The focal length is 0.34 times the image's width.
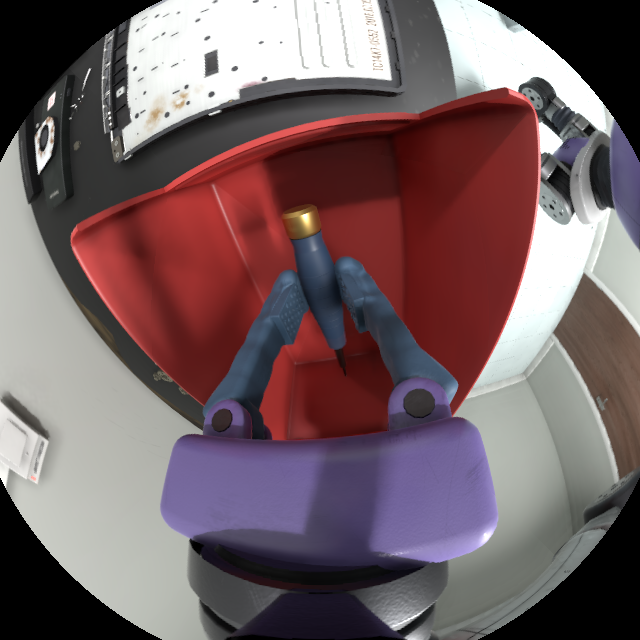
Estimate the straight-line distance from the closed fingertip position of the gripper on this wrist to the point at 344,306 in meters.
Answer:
0.08

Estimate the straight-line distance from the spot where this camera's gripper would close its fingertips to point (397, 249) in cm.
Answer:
8.2

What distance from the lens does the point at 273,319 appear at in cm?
10.3

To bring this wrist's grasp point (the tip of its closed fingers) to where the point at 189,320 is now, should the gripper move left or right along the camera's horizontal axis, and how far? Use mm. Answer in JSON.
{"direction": "left", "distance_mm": 72}

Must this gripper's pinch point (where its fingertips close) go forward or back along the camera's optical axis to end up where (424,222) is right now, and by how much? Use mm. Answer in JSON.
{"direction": "back", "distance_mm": 21}

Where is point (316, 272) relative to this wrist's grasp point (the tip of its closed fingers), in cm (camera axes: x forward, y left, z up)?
(-2.2, 0.3, 0.2)

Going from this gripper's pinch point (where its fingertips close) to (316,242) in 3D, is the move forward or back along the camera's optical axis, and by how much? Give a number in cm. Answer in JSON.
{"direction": "back", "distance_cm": 3.0}

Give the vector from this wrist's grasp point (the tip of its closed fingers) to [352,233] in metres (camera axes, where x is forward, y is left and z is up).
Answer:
(0.026, -0.025, 0.046)

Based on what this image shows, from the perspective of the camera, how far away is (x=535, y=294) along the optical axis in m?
1.06

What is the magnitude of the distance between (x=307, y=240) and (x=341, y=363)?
10.8cm

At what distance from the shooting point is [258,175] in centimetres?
12.8

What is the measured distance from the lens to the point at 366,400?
0.21m

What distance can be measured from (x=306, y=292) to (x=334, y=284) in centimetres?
1.7

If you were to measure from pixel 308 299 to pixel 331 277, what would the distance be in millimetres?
19

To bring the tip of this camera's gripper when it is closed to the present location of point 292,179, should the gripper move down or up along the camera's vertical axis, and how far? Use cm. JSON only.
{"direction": "up", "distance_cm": 7.8}

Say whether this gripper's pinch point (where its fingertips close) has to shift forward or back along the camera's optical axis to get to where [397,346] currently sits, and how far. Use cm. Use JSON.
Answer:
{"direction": "back", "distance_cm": 6.1}

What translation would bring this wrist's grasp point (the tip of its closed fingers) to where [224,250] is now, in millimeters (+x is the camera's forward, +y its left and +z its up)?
(13, 73, 30)

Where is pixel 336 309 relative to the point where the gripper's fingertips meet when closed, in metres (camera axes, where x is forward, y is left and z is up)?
(-0.003, -0.009, -0.017)

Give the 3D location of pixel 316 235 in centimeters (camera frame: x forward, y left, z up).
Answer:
(10.2, 0.2, 4.2)

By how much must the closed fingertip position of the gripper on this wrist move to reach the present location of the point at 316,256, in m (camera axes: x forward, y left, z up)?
(-0.027, 0.002, 0.010)
